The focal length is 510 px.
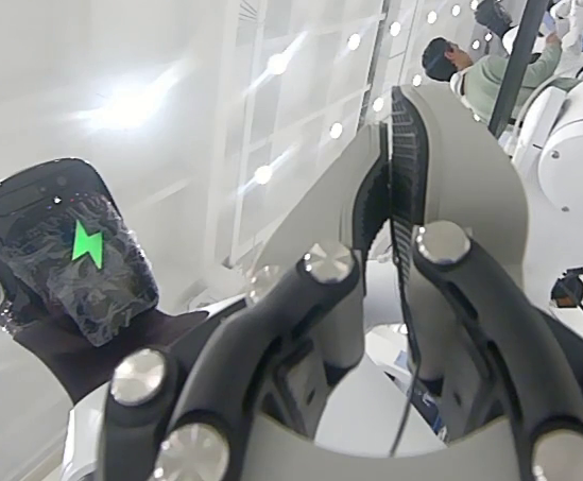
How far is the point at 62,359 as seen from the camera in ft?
2.131

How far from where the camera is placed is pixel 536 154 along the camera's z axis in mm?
336

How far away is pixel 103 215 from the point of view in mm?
669

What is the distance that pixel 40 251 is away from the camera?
61.0 cm

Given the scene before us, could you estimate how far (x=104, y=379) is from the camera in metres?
0.641

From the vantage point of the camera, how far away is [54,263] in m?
0.612

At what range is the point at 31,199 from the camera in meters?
0.623

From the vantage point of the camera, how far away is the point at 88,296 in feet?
2.043
